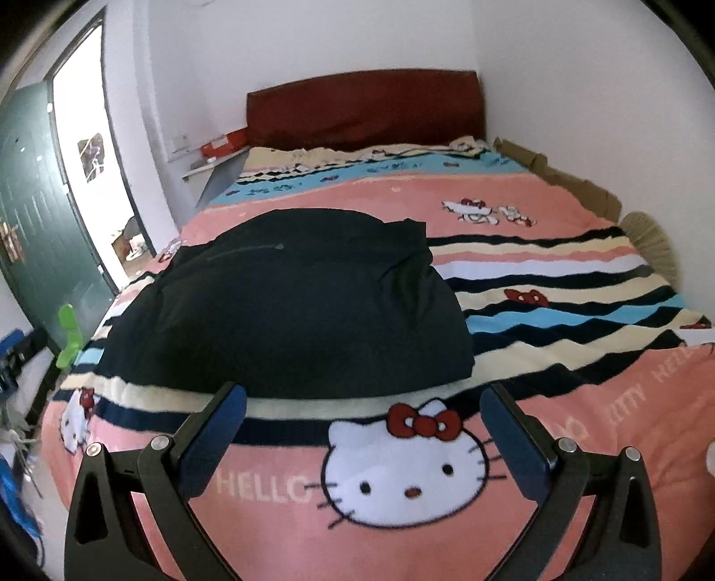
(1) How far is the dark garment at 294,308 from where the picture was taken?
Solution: 28.7 cm.
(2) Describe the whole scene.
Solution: A bedroom with white walls holds a large bed with a dark red headboard and a pink, striped Hello Kitty cover. A black piece of fabric, which looks like clothing, is spread out on the bed, and two gripper fingers reach in from the bottom of the view. On the left there is an open doorway with a dark green door.
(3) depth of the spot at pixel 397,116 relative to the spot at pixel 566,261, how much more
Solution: 86.9 cm.
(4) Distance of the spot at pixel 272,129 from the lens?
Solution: 137.6 cm.
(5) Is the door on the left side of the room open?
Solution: Yes, it is open.
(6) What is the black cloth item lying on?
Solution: The black cloth item is lying on a bed with a colorful patterned cover.
